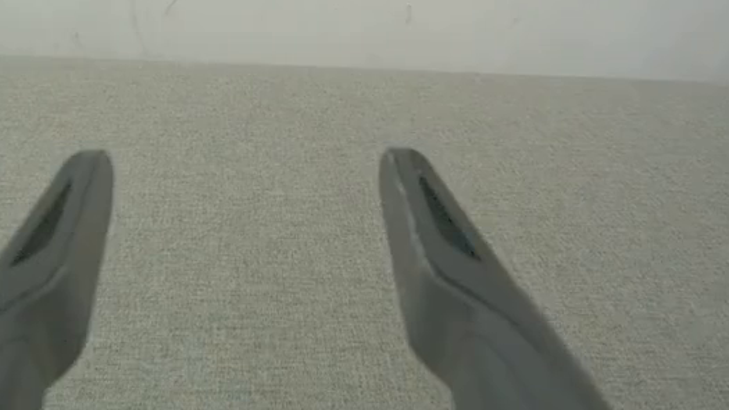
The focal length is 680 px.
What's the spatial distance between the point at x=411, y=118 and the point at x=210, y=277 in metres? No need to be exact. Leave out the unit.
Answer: 0.19
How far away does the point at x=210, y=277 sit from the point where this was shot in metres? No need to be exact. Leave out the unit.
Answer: 0.29
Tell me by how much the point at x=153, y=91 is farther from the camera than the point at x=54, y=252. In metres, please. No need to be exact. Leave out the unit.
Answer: 0.35
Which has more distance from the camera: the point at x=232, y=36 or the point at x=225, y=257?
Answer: point at x=232, y=36
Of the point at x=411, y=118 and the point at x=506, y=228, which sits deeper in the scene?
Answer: point at x=411, y=118
